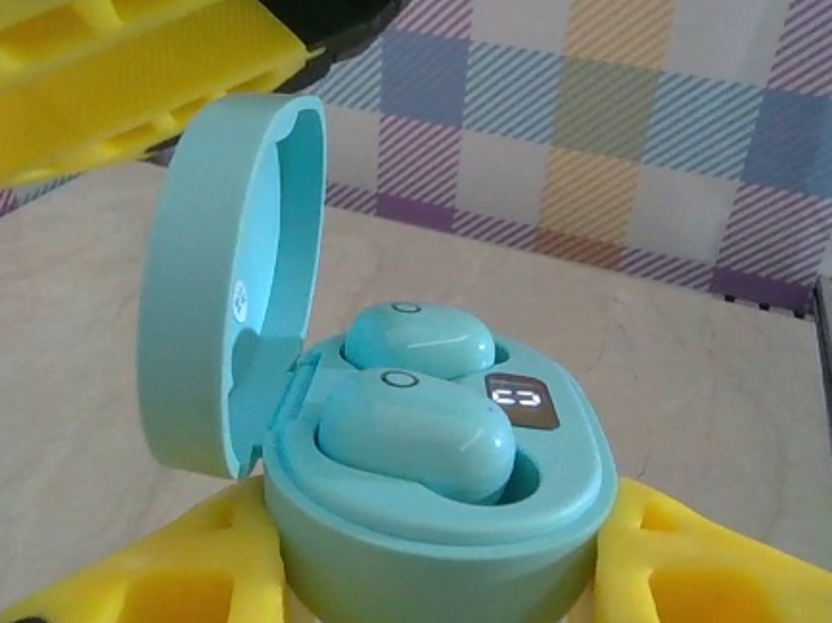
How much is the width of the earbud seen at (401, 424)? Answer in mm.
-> 11 millimeters
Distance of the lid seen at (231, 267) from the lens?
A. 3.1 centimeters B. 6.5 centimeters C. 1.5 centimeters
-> B.
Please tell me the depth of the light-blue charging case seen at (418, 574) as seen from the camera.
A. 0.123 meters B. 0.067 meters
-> B.
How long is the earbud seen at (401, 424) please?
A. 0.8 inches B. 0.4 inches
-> A.
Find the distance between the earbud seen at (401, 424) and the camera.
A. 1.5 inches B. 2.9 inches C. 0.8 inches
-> B.
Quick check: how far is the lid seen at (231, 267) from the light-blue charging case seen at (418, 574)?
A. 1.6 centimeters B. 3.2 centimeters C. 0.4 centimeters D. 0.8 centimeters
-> B.
